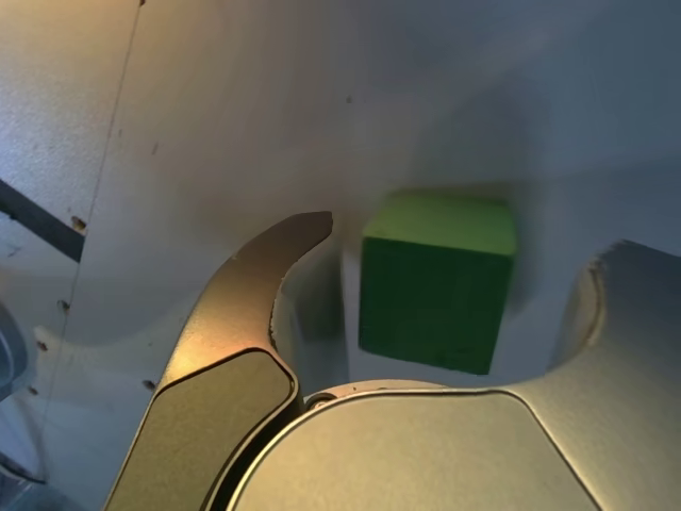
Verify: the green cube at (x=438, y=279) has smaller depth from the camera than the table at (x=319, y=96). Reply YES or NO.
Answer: YES
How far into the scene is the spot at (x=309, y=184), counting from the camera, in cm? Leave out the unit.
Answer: 15.2
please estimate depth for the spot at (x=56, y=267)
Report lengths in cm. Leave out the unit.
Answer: 22.2
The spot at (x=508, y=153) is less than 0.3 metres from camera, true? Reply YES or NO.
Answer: YES
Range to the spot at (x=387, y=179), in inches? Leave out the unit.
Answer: 5.6
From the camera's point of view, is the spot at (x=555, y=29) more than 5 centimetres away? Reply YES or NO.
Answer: YES
